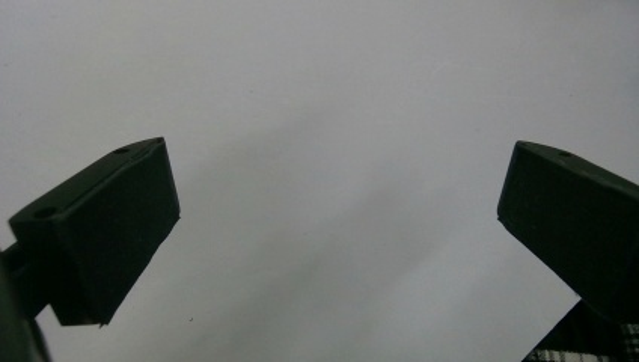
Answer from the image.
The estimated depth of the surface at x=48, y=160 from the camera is 18.4cm.
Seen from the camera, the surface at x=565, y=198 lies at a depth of 7.0cm.
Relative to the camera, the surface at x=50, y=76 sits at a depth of 21.5cm.
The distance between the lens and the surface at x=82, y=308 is 6.0cm.
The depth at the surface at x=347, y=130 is 19.8cm.
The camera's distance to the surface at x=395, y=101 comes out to 21.0cm.
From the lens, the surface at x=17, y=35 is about 23.3cm away.
